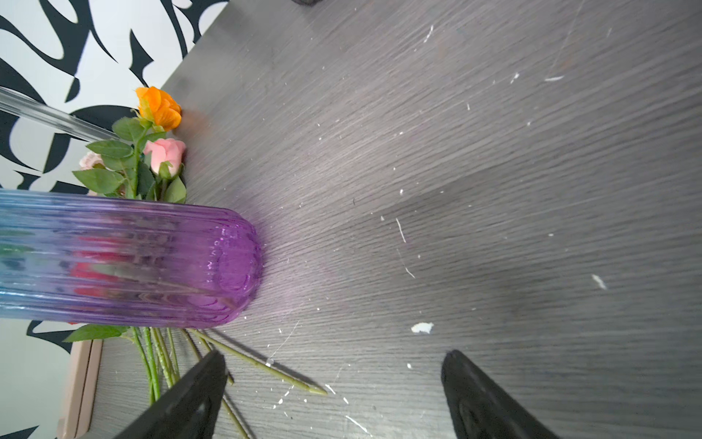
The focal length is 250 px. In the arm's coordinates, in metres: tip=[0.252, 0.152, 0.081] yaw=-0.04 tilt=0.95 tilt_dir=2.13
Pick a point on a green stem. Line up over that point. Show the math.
Green stem: at (313, 389)
Where the gripper would land: (407, 337)
Gap right in the picture ≈ -0.075 m
Gap up in the picture ≈ -0.038 m
Picture right, in the arm's axes = (cos(yaw), sin(yaw)) = (cos(-0.04), sin(-0.04)) = (0.999, -0.040)
Picture up, in the arm's axes = (-sin(yaw), cos(yaw)) = (0.040, 0.999)
Move = gap right × picture right + gap up × picture up = -0.075 × (0.999, -0.040) + (-0.038) × (0.040, 0.999) = (-0.076, -0.035) m
New position = tip + move = (0.252, 0.152) + (-0.076, -0.035) = (0.176, 0.117) m
Length of the move = √((-0.076)² + (-0.035)²) = 0.084 m
Already lined up (within 0.02 m)? 0.084 ≥ 0.02, so no
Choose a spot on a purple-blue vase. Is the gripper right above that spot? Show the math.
Purple-blue vase: at (110, 261)
Where the gripper would land: (407, 337)
Gap right in the picture ≈ -0.162 m
Gap up in the picture ≈ 0.047 m
Picture right, in the arm's axes = (cos(yaw), sin(yaw)) = (cos(-0.04), sin(-0.04)) = (0.999, -0.040)
Picture up, in the arm's axes = (-sin(yaw), cos(yaw)) = (0.040, 0.999)
Move = gap right × picture right + gap up × picture up = -0.162 × (0.999, -0.040) + 0.047 × (0.040, 0.999) = (-0.160, 0.053) m
New position = tip + move = (0.252, 0.152) + (-0.160, 0.053) = (0.092, 0.205) m
Length of the move = √((-0.160)² + 0.053²) = 0.169 m
Lined up (within 0.02 m)? 0.169 ≥ 0.02, so no
